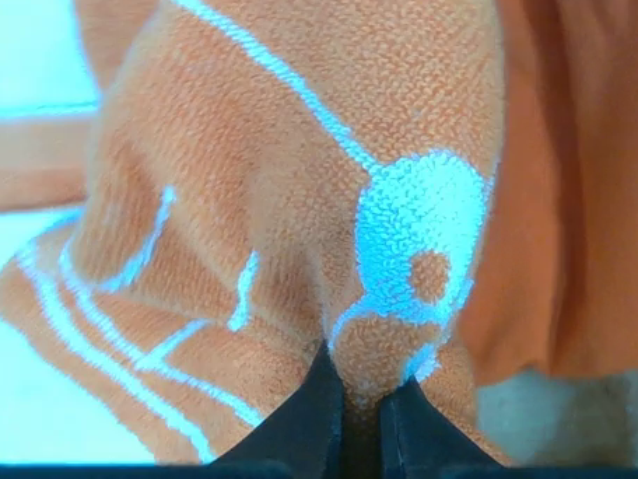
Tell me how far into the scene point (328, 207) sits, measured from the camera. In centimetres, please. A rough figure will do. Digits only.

12

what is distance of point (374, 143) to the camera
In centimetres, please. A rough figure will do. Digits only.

11

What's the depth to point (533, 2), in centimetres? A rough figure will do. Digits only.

17

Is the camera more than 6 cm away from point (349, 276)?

yep

